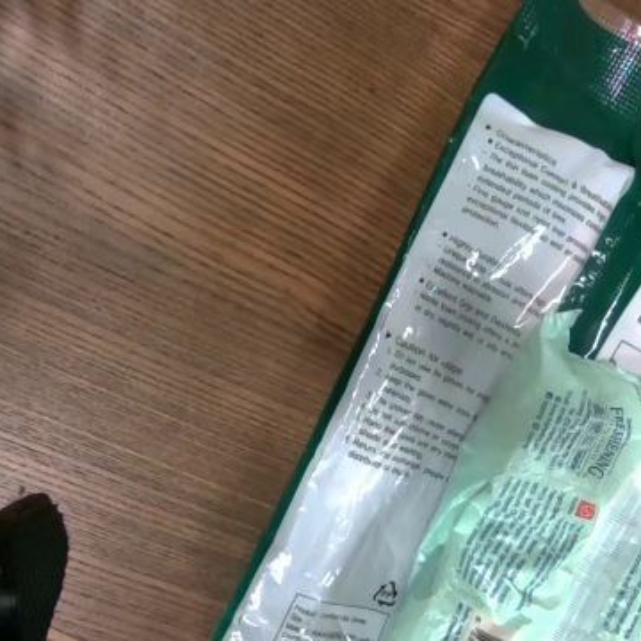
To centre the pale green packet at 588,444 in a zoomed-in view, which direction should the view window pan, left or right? right
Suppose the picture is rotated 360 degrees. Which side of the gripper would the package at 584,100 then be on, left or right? right
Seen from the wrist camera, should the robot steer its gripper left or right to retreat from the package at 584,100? left
